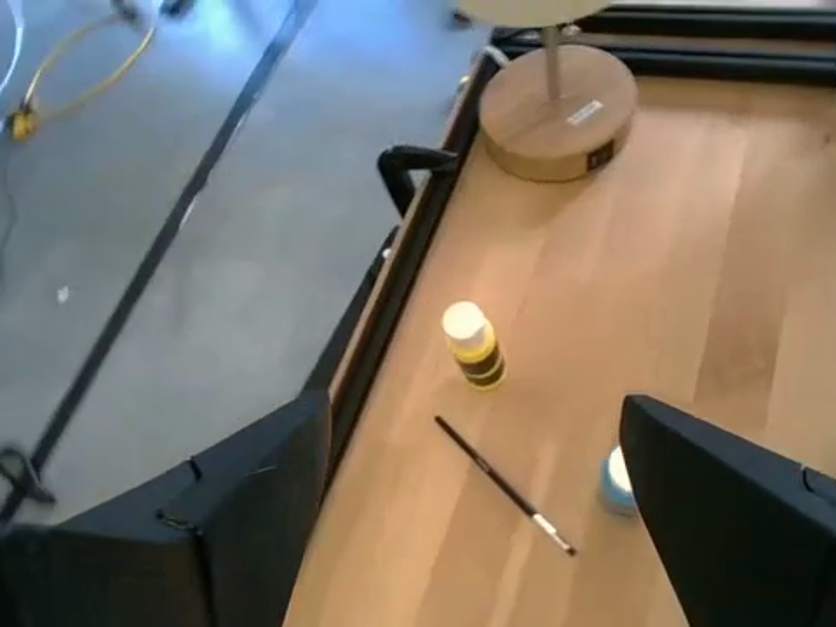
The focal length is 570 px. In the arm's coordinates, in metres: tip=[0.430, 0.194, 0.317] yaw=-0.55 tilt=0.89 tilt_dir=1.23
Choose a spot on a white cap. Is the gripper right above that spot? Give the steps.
White cap: at (464, 319)
Going straight down, the gripper lands at: (556, 572)
Error right in the image ≈ -0.036 m
Error up in the image ≈ 0.143 m
Image right, in the arm's axes = (cos(yaw), sin(yaw)) = (cos(-0.55), sin(-0.55)) = (0.853, -0.523)
Image up, in the arm's axes = (-sin(yaw), cos(yaw)) = (0.523, 0.853)
Move = error right × image right + error up × image up = -0.036 × (0.853, -0.523) + 0.143 × (0.523, 0.853) = (0.044, 0.141) m
Goal = tip + move = (0.430, 0.194) + (0.044, 0.141) = (0.474, 0.335) m
Distance to move = √(0.044² + 0.141²) = 0.148 m
Lined up (within 0.02 m)? 0.148 ≥ 0.02, so no
